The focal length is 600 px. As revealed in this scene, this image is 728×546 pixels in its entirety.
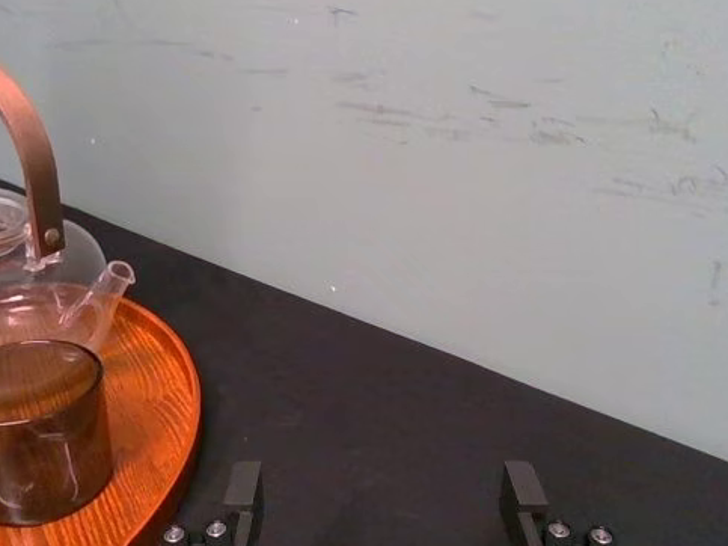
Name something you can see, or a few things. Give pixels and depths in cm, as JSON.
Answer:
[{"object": "tray", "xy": [156, 383], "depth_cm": 36.5}]

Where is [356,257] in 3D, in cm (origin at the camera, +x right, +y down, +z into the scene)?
(-0.6, -1.2, 47.0)

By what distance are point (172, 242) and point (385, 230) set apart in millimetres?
237

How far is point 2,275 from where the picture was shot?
1.036 feet

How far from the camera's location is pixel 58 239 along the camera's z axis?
32.2cm

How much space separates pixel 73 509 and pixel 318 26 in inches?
13.45

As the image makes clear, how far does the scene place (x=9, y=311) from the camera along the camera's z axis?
12.35 inches

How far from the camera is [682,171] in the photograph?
1.122ft

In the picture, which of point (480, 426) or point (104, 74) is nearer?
point (480, 426)

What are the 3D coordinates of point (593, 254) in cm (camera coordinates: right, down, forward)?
(14.6, -1.2, 37.9)

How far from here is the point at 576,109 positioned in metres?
0.360

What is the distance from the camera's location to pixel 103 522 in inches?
10.48

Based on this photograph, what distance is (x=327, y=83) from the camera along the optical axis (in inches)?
17.23

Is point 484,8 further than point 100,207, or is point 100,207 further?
point 100,207

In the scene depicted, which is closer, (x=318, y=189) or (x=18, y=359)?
(x=18, y=359)

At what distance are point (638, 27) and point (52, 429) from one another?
1.178 feet

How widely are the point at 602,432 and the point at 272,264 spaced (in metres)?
0.294

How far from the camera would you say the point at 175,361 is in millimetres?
386
